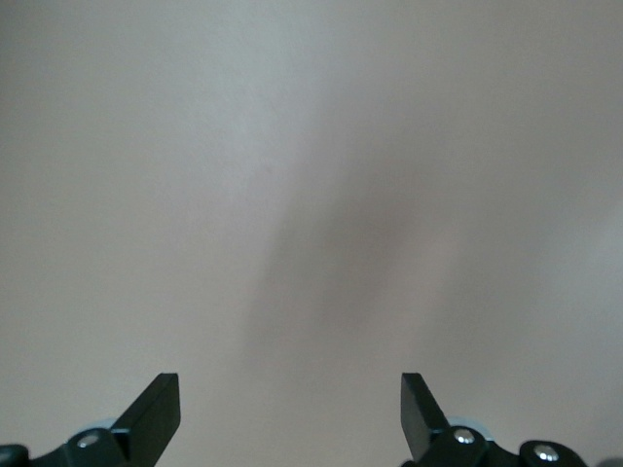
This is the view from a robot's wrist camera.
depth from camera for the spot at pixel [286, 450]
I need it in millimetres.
472 mm

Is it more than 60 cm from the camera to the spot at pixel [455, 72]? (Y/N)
N

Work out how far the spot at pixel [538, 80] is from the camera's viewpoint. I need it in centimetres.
38.1 cm

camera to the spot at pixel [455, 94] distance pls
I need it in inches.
15.0 in

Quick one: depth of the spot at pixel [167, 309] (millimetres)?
424 mm

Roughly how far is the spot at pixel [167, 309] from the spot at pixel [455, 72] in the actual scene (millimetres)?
397 mm

